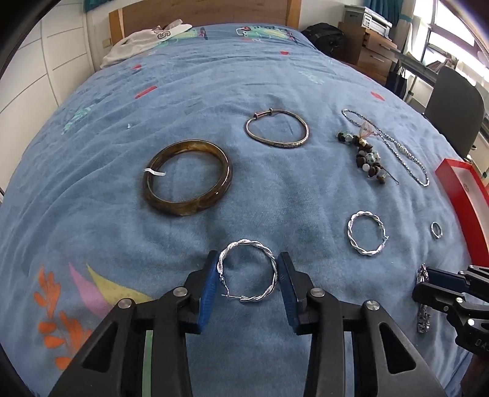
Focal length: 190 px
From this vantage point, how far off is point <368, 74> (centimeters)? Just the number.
114.9
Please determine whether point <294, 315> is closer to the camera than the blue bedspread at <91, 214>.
yes
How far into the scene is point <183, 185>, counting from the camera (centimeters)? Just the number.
14.2
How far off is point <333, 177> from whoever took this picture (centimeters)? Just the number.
15.7
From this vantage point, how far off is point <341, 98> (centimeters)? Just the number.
27.2
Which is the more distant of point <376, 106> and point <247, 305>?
point <376, 106>
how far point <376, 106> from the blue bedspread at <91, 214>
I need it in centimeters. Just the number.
50.0
